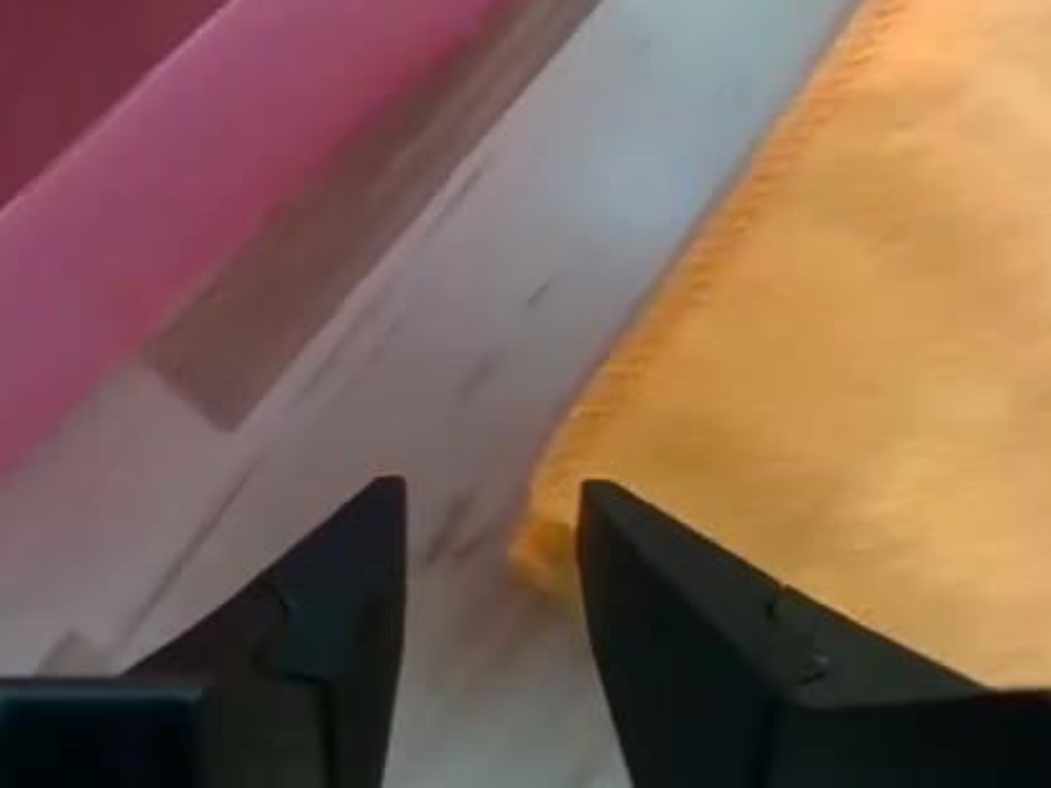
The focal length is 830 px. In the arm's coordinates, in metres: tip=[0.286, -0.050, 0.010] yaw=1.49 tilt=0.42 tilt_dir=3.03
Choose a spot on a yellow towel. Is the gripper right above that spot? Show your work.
Yellow towel: pixel (917, 394)
Where the gripper would land: (492, 505)
Gap right in the picture: about 0.071 m
Gap up in the picture: about 0.019 m
Picture right, in the arm's axes = (cos(yaw), sin(yaw)) = (cos(1.49), sin(1.49)) = (0.081, 0.997)
Picture up, in the arm's axes = (-sin(yaw), cos(yaw)) = (-0.997, 0.081)
Move = gap right * picture right + gap up * picture up = 0.071 * (0.081, 0.997) + 0.019 * (-0.997, 0.081) = (-0.013, 0.072) m
New position = tip + move = (0.286, -0.050) + (-0.013, 0.072) = (0.273, 0.022) m
Length of the move = sqrt((-0.013)^2 + 0.072^2) = 0.073 m
Lined up (within 0.02 m)? 0.073 >= 0.02, so no
